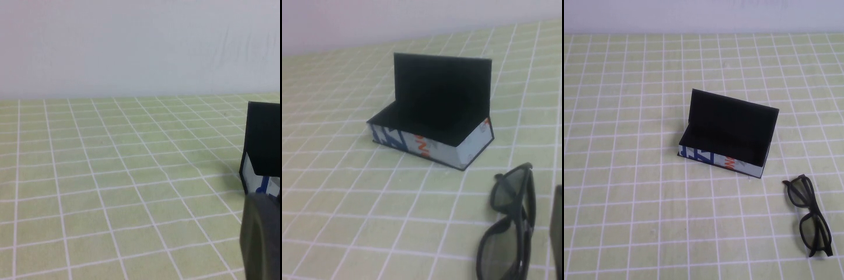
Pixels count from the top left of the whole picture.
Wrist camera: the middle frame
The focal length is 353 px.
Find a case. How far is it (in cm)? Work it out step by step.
Location: (435, 114)
Endpoints: (422, 157), (454, 57)
Apparent size = √((454 - 422)² + (157 - 57)²) = 105 px
True size ≈ 13.4 cm
Distance from the camera = focal length × true size / apparent size = 353 × 13.4 / 105 = 45.0 cm
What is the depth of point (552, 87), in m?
0.539
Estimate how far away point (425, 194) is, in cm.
41.1
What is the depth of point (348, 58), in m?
0.906
